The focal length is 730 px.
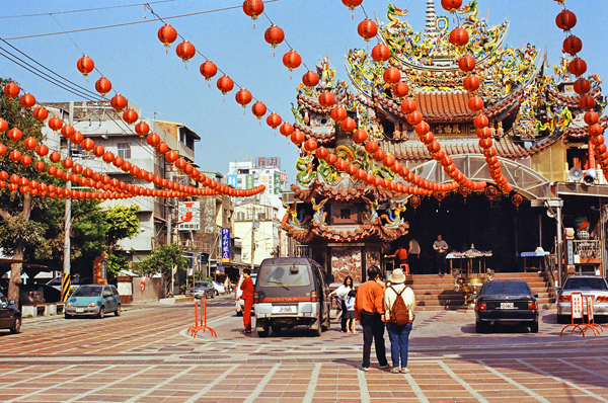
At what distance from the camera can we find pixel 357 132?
1920cm

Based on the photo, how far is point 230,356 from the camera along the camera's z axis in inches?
572

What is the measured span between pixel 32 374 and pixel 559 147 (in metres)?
32.6

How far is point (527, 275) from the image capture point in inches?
1288

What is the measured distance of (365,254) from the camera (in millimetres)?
33812

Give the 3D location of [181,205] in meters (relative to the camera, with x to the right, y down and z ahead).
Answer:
(-9.72, 0.28, 58.38)

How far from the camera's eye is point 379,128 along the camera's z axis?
1551 inches

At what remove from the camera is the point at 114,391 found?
32.7 ft

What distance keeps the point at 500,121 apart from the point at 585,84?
26.5 m

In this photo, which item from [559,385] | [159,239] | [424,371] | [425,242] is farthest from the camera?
[159,239]

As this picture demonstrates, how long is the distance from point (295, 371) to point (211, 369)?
1522 mm

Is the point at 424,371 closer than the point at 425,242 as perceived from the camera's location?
Yes

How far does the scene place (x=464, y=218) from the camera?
130 feet

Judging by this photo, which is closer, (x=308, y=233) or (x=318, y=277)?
(x=318, y=277)

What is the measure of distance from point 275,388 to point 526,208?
3056 cm

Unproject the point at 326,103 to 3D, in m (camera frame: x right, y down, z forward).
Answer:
(0.48, -2.05, 15.34)

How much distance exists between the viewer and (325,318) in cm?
2153

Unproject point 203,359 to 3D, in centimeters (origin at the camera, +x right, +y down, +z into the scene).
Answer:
(-192, 302, 1397)

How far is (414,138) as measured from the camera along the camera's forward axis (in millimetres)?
39688

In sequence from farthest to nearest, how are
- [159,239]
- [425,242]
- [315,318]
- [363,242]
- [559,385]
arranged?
[159,239]
[425,242]
[363,242]
[315,318]
[559,385]

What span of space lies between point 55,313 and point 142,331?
14967mm

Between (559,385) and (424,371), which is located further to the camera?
(424,371)

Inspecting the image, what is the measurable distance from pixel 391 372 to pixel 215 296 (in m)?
52.7
